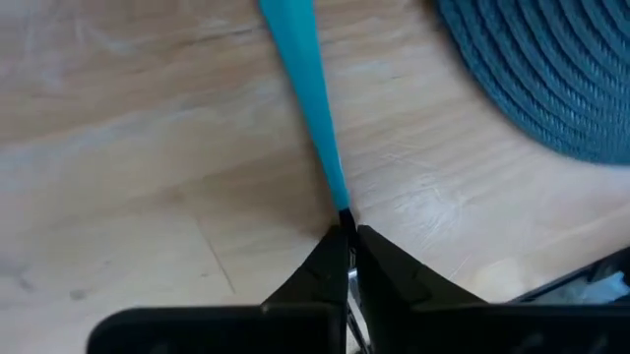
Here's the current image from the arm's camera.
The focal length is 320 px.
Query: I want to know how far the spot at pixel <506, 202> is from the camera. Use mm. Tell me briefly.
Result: The spot at pixel <506, 202> is at a depth of 118 mm.
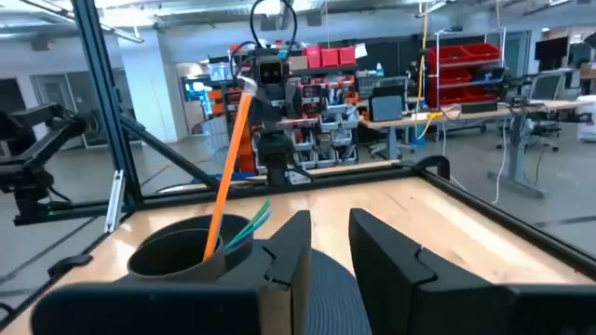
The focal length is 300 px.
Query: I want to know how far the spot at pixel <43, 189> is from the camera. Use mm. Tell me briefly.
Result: The spot at pixel <43, 189> is at a depth of 728 mm.
